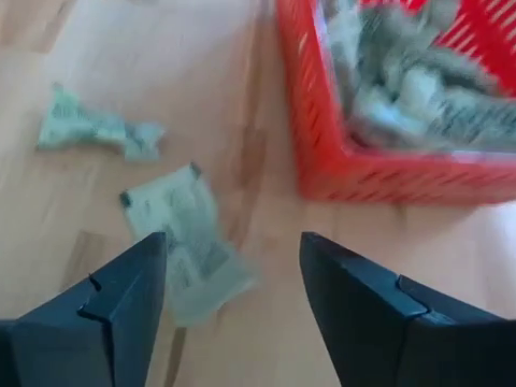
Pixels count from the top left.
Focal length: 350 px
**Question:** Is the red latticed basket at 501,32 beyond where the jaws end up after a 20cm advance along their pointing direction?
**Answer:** Nope.

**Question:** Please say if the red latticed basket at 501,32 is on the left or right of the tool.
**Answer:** I'd say right.

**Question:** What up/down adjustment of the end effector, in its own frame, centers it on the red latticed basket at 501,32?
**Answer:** Move the gripper 6.8cm up.

